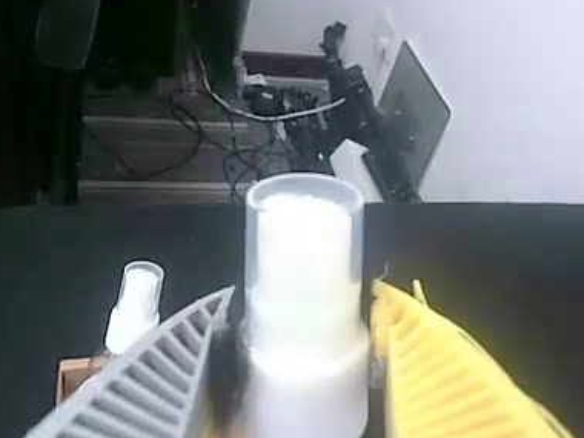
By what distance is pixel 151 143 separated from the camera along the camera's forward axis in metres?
1.778

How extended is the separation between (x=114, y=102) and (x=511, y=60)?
1.106 meters

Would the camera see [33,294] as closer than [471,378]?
No

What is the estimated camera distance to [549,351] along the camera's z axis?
53.5 cm

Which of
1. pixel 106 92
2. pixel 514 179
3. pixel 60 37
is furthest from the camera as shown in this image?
pixel 106 92

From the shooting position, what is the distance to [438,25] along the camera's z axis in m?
1.367

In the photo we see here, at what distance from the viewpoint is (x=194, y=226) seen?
55.4 centimetres

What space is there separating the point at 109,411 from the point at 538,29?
1097mm

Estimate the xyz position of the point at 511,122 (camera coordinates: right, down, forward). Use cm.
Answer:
(36.7, -16.2, 114.7)

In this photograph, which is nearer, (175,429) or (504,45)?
(175,429)

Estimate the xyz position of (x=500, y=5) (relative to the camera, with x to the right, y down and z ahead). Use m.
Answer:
(0.355, -0.363, 1.157)

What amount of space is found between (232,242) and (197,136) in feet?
4.318

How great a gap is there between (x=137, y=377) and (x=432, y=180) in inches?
53.57

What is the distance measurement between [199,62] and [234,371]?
6.590 feet

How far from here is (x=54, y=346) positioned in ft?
1.511

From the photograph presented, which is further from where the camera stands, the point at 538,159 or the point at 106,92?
the point at 106,92

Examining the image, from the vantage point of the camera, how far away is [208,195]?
1.691 m

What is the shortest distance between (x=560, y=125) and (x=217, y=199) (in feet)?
2.903

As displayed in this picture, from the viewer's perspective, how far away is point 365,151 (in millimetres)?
1609

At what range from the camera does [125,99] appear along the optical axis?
1.874m

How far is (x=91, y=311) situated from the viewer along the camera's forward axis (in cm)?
48.3

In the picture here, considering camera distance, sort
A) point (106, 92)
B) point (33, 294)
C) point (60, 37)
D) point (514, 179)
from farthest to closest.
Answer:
1. point (106, 92)
2. point (514, 179)
3. point (60, 37)
4. point (33, 294)

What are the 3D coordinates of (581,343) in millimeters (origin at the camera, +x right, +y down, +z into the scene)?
(227, 97, 546)
